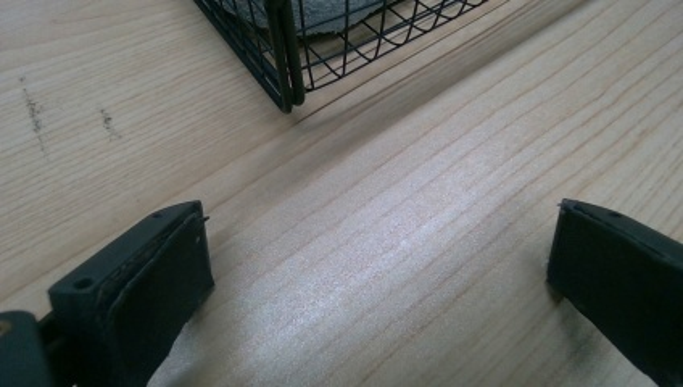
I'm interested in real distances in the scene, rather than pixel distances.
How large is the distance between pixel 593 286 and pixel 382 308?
49mm

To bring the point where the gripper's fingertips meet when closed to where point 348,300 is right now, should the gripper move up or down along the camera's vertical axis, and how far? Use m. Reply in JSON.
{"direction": "down", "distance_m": 0.023}

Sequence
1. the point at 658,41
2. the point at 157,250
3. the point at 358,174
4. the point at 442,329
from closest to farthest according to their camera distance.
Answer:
the point at 157,250, the point at 442,329, the point at 358,174, the point at 658,41

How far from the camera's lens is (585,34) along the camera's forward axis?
5.50 inches

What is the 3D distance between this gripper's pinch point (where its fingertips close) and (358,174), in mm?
13

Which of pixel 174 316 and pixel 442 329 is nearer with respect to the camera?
pixel 174 316

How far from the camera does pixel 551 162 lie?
0.11m

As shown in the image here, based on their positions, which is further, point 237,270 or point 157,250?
point 237,270

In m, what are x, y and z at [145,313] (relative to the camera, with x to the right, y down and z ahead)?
(-0.035, 0.022, 0.062)

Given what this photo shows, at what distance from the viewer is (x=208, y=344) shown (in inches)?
3.63

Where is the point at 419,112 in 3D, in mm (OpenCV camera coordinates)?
(28, -29, 124)

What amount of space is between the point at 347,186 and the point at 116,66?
0.342ft

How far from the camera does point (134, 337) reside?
2.34 inches

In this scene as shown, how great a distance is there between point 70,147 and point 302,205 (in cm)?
8.5

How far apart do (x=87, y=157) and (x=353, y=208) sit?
3.63 inches

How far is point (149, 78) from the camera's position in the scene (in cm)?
13.3

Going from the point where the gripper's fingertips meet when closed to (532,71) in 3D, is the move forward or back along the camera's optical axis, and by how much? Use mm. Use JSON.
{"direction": "forward", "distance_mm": 19}

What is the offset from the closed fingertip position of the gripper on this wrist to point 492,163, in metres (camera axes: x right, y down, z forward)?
(0.039, -0.016, 0.002)

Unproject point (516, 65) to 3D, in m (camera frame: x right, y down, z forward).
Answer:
(0.068, -0.049, 0.133)

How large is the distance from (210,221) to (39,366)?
0.07 m

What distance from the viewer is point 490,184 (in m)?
0.11

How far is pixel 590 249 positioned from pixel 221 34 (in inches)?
5.70

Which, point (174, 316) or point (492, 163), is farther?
point (492, 163)

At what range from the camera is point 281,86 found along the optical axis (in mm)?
104

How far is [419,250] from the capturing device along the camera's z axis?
102 millimetres

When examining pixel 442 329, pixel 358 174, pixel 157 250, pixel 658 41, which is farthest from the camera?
pixel 658 41

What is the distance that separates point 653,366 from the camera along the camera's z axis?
0.07 metres
